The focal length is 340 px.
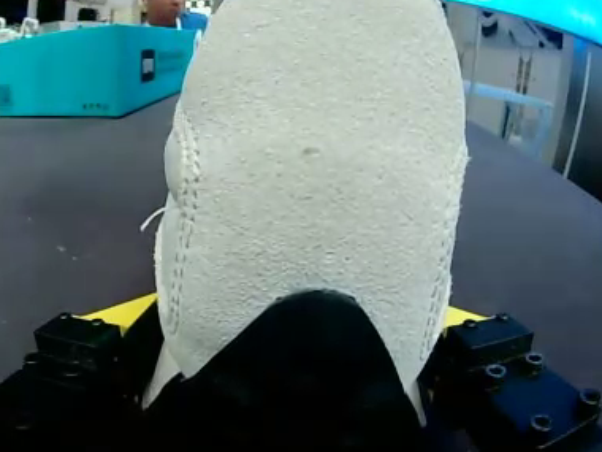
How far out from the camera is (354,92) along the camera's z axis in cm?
6.4

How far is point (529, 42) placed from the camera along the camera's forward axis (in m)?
2.600

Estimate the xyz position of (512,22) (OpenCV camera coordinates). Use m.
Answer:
(2.548, -2.235, 2.810)

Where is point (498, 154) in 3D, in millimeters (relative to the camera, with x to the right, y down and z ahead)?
(294, -94, 427)

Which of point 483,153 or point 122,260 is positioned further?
point 483,153

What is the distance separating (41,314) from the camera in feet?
0.372

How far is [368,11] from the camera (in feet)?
0.204

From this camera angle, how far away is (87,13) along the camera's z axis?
188.18 inches

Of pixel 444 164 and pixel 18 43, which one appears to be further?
pixel 18 43

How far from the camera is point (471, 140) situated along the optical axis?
480mm

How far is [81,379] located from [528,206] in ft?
1.118

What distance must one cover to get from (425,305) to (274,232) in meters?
0.038

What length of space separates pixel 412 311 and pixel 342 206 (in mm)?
29

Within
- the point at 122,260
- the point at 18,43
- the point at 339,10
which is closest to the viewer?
the point at 339,10

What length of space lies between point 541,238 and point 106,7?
288.55 inches

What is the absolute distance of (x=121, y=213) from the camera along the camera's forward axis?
0.199 metres

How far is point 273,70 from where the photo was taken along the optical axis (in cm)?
6.3

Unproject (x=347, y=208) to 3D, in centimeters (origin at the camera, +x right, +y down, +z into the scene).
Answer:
(0.9, -0.3, 6.6)

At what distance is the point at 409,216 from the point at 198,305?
48 millimetres

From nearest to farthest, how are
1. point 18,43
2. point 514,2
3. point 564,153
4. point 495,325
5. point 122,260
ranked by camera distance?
1. point 495,325
2. point 122,260
3. point 18,43
4. point 514,2
5. point 564,153

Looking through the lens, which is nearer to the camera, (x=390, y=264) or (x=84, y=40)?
(x=390, y=264)

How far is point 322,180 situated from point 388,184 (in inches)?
0.54

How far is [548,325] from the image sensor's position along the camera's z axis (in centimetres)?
13.5
